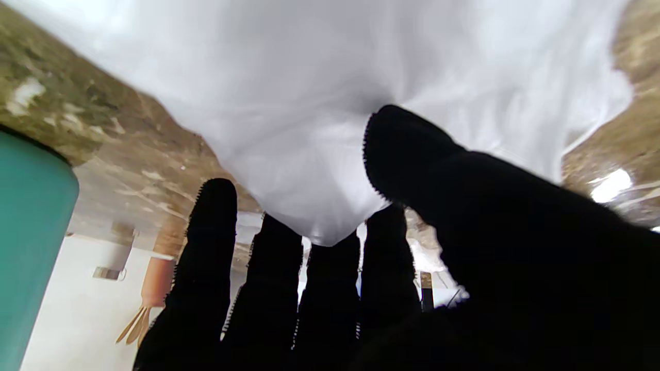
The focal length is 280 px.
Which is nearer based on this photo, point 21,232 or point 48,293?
point 21,232

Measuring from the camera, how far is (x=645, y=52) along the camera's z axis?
3.20 inches

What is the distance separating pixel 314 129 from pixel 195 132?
57 millimetres

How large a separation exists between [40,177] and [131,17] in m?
0.127

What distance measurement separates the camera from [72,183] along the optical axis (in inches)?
6.54

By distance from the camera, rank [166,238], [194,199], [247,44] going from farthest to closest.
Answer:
[166,238]
[194,199]
[247,44]

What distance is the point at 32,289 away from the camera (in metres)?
0.138

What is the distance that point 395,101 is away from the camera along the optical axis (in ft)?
0.298

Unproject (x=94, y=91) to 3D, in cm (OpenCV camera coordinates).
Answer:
(-8.7, -3.6, 10.7)

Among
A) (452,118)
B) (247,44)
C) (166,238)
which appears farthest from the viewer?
(166,238)

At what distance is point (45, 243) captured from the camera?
0.147m

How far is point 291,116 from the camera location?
0.101 metres

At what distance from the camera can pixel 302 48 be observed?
7.9cm

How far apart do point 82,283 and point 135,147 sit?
0.506 m

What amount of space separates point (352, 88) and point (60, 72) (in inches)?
4.09

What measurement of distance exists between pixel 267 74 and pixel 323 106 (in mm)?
21

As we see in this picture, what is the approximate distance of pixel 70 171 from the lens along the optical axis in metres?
0.166

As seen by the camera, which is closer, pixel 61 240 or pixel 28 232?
pixel 28 232

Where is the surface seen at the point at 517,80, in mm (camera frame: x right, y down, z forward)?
(61, -32, 86)

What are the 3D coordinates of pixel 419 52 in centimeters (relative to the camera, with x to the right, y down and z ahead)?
(2.8, -3.7, 7.8)

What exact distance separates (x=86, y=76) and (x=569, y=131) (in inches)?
7.01

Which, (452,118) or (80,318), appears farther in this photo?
(80,318)

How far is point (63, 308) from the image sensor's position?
1.492 ft
